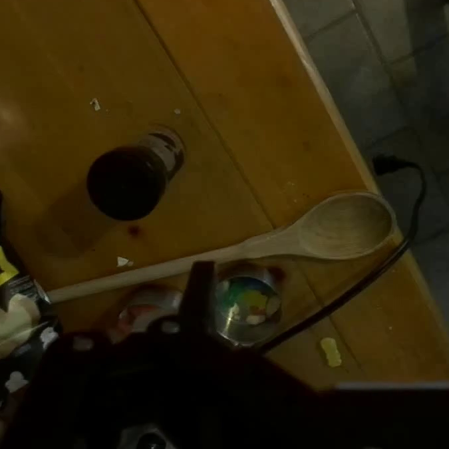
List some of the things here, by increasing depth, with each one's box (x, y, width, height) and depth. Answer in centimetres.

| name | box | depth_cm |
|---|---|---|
| dark brown bottle | [86, 126, 98, 95] | 28.0 |
| wooden spoon | [49, 192, 347, 111] | 37.9 |
| small yellow object | [320, 337, 22, 31] | 43.0 |

